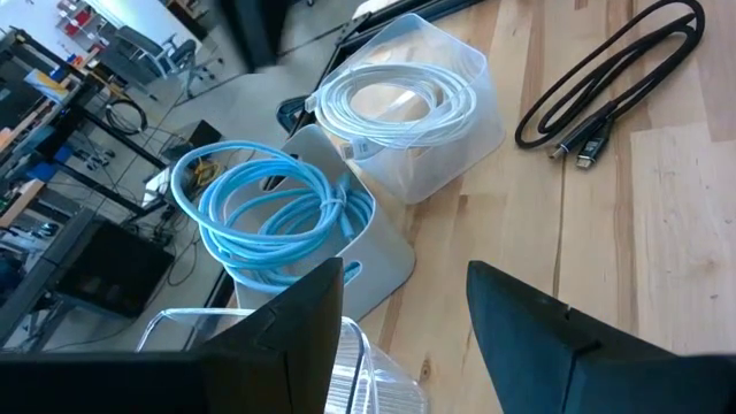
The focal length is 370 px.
Operator: After a horizontal mirror of the image, is the white coils at (396, 104) found to the left or right of the blue coils at (274, 207)?
Robot: Left
Operator: If this photo were printed on thin paper and viewed through the back against a light, would the white coils at (396, 104) appear to the left or right of the blue coils at (274, 207)?
Robot: Left
